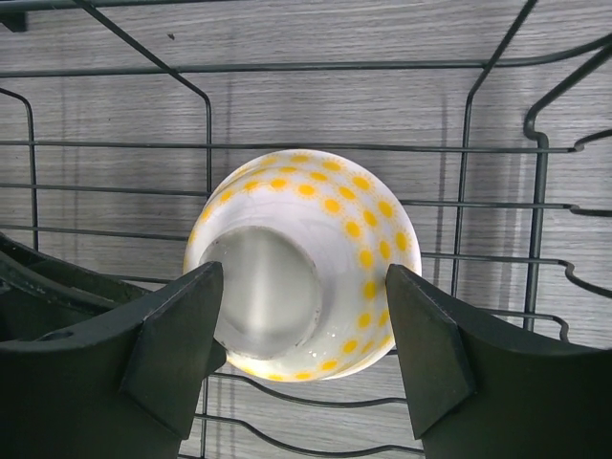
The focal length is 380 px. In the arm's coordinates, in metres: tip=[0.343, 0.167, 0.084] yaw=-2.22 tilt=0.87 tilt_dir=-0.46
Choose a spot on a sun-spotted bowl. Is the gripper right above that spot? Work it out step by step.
Sun-spotted bowl: at (304, 229)
Where the gripper would land: (300, 274)
Error right in the image ≈ 0.003 m
Error up in the image ≈ 0.017 m
Image right, in the arm's axes = (cos(yaw), sin(yaw)) = (cos(-2.22), sin(-2.22)) = (-0.605, -0.797)
Image up, in the arm's axes = (-sin(yaw), cos(yaw)) = (0.797, -0.605)
Move = error right * image right + error up * image up = 0.003 * (-0.605, -0.797) + 0.017 * (0.797, -0.605) = (0.012, -0.013) m
Target = tip + move = (0.343, 0.167) + (0.012, -0.013) = (0.355, 0.154) m
Distance to move = sqrt(0.012^2 + (-0.013)^2) = 0.018 m
Lined up (within 0.02 m)? 0.018 < 0.02, so yes
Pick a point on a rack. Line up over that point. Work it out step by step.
Rack: at (466, 148)
Where the gripper would land: (300, 274)
Error right in the image ≈ 0.074 m
Error up in the image ≈ 0.060 m
Image right, in the arm's axes = (cos(yaw), sin(yaw)) = (cos(-2.22), sin(-2.22)) = (-0.605, -0.797)
Image up, in the arm's axes = (-sin(yaw), cos(yaw)) = (0.797, -0.605)
Move = error right * image right + error up * image up = 0.074 * (-0.605, -0.797) + 0.060 * (0.797, -0.605) = (0.003, -0.095) m
Target = tip + move = (0.343, 0.167) + (0.003, -0.095) = (0.346, 0.072) m
Distance to move = sqrt(0.003^2 + (-0.095)^2) = 0.095 m
Lined up before the move (within 0.02 m)? 0.095 >= 0.02, so no
